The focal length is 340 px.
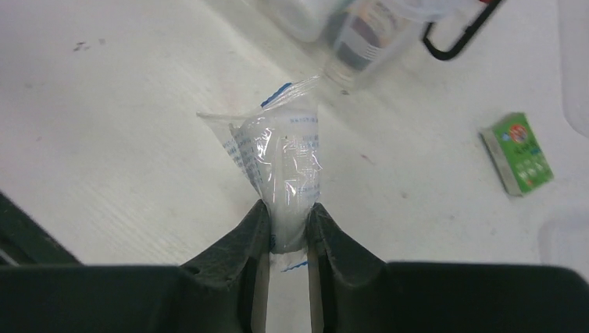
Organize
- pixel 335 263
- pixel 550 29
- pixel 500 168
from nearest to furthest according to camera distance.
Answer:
pixel 335 263 → pixel 500 168 → pixel 550 29

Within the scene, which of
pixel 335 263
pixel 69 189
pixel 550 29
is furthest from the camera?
pixel 550 29

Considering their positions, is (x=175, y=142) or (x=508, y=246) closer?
(x=175, y=142)

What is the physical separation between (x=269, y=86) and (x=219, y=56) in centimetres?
4.4

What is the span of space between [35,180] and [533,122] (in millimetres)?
395

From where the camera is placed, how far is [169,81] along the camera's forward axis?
0.254 m

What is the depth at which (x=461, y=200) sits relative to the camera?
0.274 meters

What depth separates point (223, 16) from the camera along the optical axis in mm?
265

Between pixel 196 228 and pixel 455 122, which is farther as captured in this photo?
pixel 455 122

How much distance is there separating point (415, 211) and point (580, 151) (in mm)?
164

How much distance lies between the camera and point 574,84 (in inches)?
11.78

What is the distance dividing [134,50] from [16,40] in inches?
3.22

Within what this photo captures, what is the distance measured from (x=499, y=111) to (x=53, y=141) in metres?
0.351

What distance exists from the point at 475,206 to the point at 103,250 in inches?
11.23

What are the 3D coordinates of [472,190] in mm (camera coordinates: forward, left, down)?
(276, -146, 20)

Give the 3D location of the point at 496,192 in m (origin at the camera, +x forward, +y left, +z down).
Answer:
(0.278, -0.168, 0.021)

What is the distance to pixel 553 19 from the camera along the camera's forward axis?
0.304 meters

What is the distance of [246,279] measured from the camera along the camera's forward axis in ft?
0.221

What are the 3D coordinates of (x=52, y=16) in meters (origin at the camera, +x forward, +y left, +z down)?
(0.248, 0.178, -0.111)

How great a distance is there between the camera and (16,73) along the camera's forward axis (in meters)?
0.241

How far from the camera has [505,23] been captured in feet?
0.974

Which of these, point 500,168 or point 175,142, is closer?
point 175,142

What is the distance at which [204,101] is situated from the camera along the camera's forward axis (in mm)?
256
